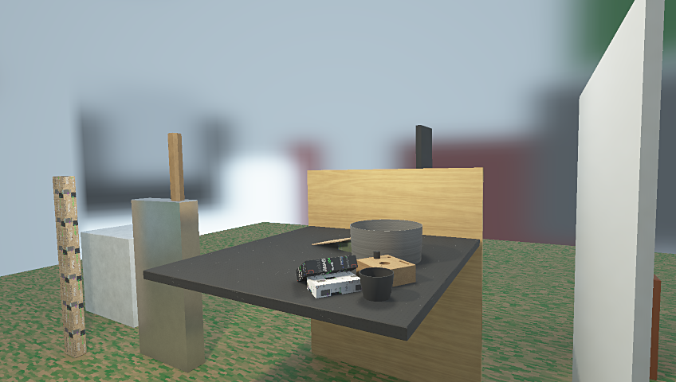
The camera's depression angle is 4 degrees.
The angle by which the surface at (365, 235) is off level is 87 degrees.
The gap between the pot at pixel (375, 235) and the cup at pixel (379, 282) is 21.2 centimeters.
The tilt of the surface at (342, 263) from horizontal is 63 degrees.
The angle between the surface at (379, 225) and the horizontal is 87 degrees.
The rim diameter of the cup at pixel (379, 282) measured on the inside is 8.2 centimeters.
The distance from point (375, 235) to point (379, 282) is 30.4 centimeters.
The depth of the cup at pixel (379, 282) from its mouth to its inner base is 6.0 centimeters.
